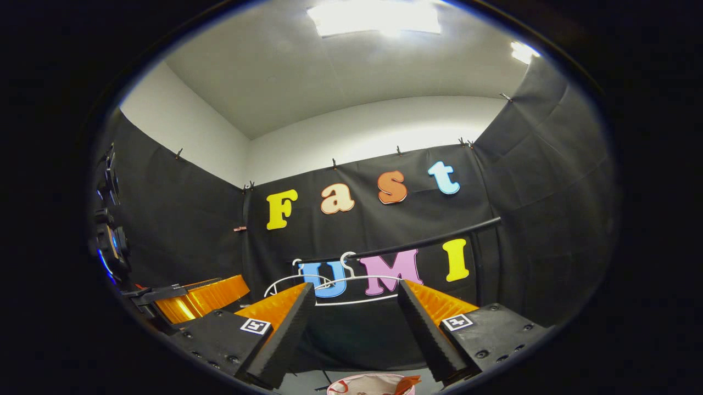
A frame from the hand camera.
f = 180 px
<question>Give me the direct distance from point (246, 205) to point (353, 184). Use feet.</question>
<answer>Around 2.9 ft, point to point.</answer>
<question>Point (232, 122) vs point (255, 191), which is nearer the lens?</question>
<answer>The closer one is point (255, 191).</answer>
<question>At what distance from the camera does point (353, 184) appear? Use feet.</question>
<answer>3.9 ft.</answer>
